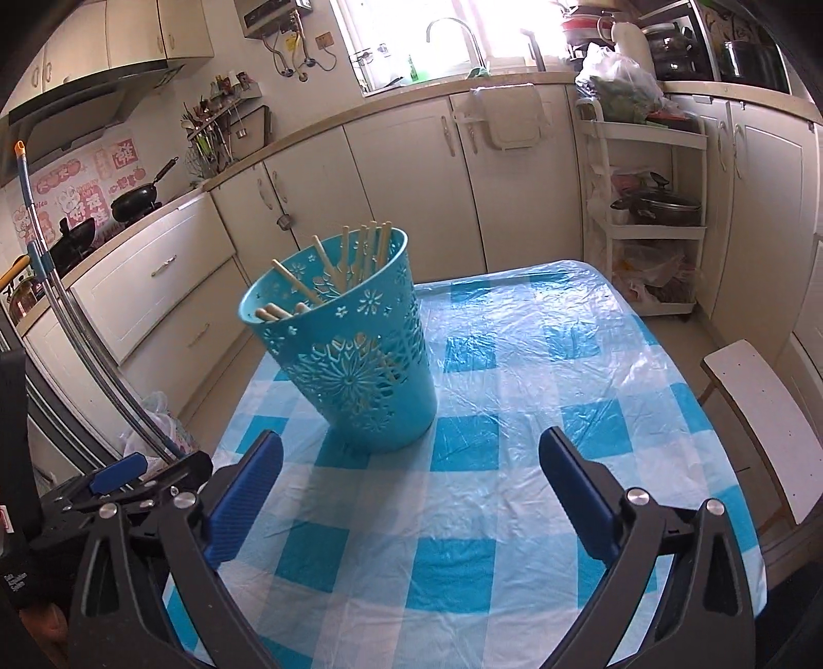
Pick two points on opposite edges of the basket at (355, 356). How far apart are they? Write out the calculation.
Real span ≈ 16.6 cm
Edges: (319, 258), (354, 447)
Apparent span = √((354 − 319)² + (447 − 258)²) = 192 px
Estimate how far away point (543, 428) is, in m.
0.239
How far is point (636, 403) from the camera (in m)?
0.218
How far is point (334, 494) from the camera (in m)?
0.241
